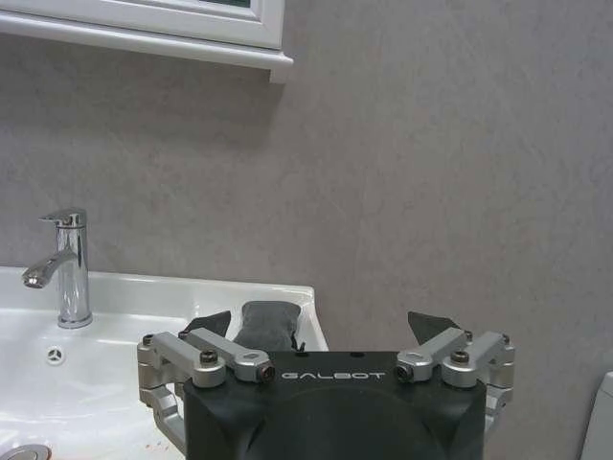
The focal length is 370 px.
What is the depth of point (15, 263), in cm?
63.3
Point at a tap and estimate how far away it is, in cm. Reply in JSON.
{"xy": [69, 261], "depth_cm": 55.7}
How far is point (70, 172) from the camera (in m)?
0.617
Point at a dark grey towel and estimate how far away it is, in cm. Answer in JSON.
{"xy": [269, 320], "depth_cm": 57.0}
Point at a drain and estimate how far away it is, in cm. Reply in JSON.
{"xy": [56, 355], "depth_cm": 54.5}
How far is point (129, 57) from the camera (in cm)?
59.5
